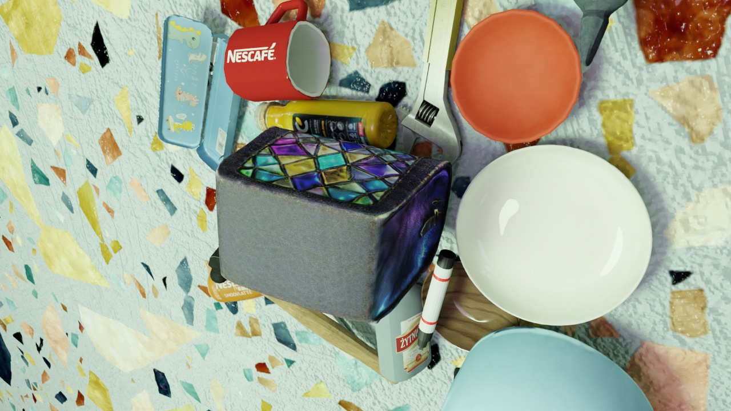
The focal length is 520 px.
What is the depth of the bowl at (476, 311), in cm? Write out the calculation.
Opposite edges: (429, 272), (490, 332)
Actual size across the view ≈ 10.0 cm
Apparent size = sqrt((490 - 429)^2 + (332 - 272)^2) = 86 px
Distance = focal length * actual size / apparent size = 520 * 10.0 / 86 = 60.5 cm
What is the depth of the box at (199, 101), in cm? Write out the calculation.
Opposite edges: (207, 25), (200, 157)
Actual size across the view ≈ 18.4 cm
Apparent size = sqrt((207 - 200)^2 + (157 - 25)^2) = 132 px
Distance = focal length * actual size / apparent size = 520 * 18.4 / 132 = 72.5 cm
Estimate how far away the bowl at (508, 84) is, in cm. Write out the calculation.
Opposite edges: (516, 9), (516, 144)
Actual size across the view ≈ 12.9 cm
Apparent size = 144 - 9 = 135 px
Distance = focal length * actual size / apparent size = 520 * 12.9 / 135 = 49.7 cm
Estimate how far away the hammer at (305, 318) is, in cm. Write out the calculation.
Opposite edges: (207, 266), (379, 367)
Actual size across the view ≈ 27.1 cm
Apparent size = sqrt((379 - 207)^2 + (367 - 266)^2) = 199 px
Distance = focal length * actual size / apparent size = 520 * 27.1 / 199 = 70.8 cm
